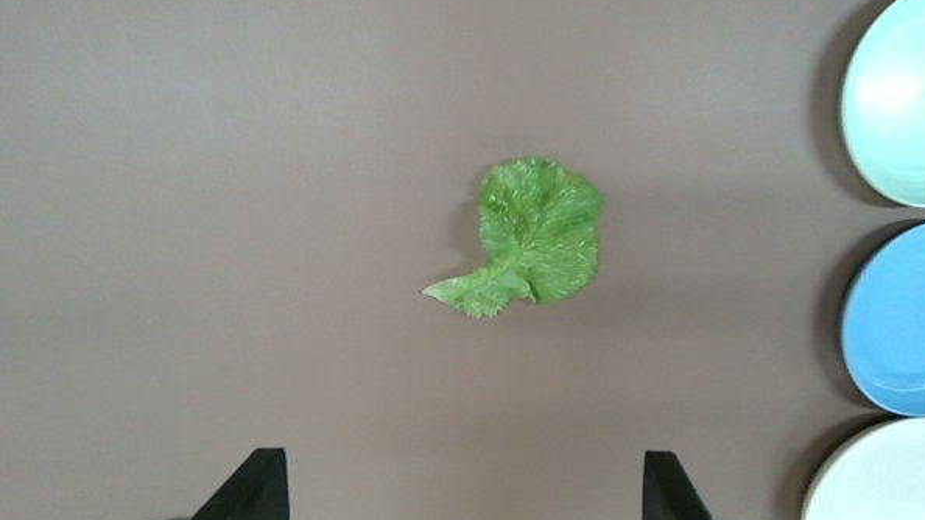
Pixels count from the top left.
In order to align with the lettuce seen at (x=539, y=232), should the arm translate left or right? Easy: right.
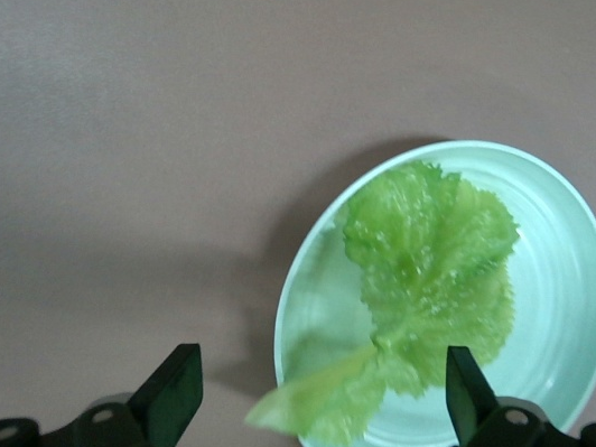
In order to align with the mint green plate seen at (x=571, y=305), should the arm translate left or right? Easy: right.
